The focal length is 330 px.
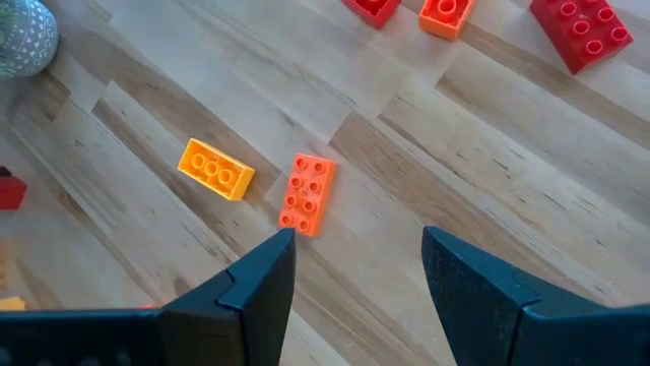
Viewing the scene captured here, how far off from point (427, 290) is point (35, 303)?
1.383ft

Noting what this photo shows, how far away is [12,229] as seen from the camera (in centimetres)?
38.2

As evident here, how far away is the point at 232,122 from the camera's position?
317mm

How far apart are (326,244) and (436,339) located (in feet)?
0.375

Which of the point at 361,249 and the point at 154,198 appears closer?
the point at 361,249

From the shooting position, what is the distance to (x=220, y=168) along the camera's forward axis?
0.293 m

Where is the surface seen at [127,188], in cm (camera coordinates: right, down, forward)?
(-21.2, 0.4, 34.4)

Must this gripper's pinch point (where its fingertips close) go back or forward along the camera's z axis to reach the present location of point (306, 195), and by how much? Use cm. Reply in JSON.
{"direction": "forward", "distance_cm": 16.3}

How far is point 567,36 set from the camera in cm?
23.2

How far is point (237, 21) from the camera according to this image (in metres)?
0.324

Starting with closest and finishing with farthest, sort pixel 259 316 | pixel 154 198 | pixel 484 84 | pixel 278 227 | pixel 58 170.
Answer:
pixel 259 316, pixel 484 84, pixel 278 227, pixel 154 198, pixel 58 170

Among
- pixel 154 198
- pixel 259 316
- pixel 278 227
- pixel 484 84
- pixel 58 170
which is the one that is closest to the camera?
pixel 259 316

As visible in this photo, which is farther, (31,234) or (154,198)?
(31,234)

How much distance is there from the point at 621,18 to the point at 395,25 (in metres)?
0.164

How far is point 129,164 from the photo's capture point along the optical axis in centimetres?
34.5

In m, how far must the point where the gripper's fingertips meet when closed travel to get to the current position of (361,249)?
0.173

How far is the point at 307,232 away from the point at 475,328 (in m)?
0.203

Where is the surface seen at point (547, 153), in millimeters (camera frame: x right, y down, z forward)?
(164, -24, 247)

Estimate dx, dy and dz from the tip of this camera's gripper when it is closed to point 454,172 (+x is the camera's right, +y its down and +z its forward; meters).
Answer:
(0.089, -0.028, 0.154)

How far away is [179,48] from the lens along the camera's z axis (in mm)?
339

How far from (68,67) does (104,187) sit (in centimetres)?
15.2

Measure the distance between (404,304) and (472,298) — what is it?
0.670 ft

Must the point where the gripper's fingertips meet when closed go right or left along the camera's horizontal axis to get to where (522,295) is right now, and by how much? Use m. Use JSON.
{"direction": "right", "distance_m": 0.027}

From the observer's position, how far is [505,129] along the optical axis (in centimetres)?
25.6

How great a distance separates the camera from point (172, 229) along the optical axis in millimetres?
326

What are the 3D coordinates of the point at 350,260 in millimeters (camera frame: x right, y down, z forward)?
(18, 64, 279)

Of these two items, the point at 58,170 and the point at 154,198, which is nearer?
the point at 154,198
